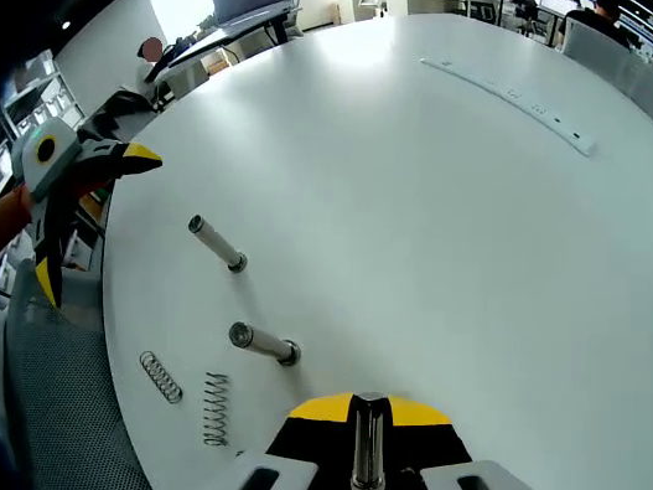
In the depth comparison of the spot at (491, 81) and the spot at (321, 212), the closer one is the spot at (321, 212).
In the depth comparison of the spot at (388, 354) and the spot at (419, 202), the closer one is the spot at (388, 354).
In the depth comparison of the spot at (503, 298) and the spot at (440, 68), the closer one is the spot at (503, 298).
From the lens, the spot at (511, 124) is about 0.22 m away.
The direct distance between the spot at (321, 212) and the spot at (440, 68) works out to 0.33 m.
